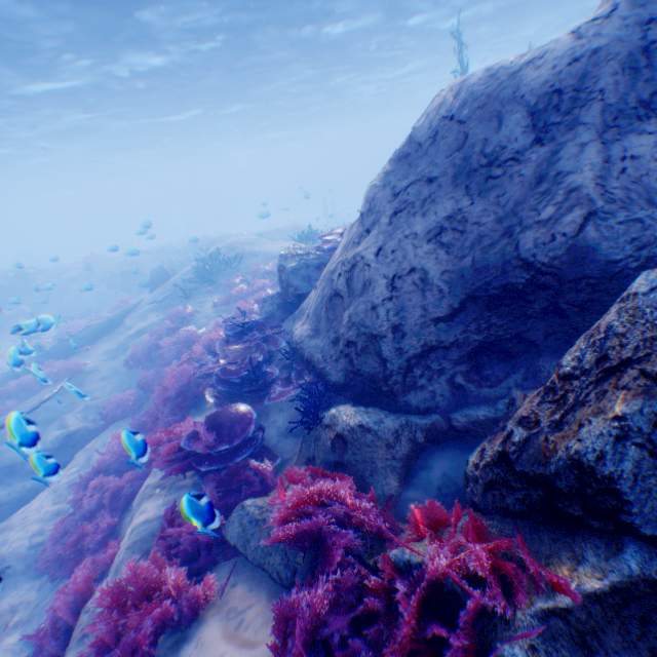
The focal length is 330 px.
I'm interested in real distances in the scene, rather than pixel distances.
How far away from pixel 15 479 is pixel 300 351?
10219 millimetres

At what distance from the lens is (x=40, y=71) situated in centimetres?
1600

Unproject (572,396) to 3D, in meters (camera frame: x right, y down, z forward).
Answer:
(1.79, 0.50, 2.41)

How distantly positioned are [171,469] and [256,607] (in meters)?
2.38

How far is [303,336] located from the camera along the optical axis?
6273 millimetres

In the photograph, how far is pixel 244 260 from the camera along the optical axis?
17.0m

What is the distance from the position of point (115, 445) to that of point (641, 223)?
10.2 metres

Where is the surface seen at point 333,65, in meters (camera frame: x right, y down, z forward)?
(0.34, -19.25, 24.02)

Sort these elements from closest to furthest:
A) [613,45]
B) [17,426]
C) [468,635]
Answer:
[468,635] < [17,426] < [613,45]

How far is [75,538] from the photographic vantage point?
6.20m

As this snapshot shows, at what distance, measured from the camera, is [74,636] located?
13.4 feet

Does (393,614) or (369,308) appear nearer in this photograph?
(393,614)

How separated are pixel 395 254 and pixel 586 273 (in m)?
2.23

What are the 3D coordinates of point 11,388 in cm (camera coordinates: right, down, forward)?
(-1240, 235, 1287)

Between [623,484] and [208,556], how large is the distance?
171 inches

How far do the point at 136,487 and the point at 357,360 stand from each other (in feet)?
18.6

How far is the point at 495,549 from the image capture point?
248 centimetres

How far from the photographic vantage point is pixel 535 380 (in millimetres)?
4160

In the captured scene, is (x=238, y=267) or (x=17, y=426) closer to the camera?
(x=17, y=426)

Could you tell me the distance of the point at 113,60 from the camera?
647 inches

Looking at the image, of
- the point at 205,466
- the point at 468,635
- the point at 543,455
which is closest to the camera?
the point at 468,635

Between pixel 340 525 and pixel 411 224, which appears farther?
pixel 411 224

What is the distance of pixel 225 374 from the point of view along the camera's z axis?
6.48m
